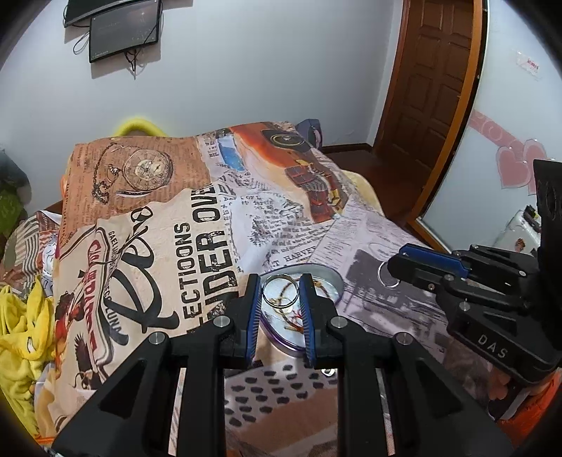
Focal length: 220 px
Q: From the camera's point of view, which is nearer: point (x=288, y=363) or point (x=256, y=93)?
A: Point (x=288, y=363)
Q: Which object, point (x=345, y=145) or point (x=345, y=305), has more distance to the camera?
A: Point (x=345, y=145)
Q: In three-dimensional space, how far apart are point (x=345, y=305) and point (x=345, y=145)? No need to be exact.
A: 78 inches
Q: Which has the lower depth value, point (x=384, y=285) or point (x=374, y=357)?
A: Point (x=374, y=357)
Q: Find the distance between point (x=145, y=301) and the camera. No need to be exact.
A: 8 inches
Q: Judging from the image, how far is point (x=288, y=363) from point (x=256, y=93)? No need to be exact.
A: 56 inches
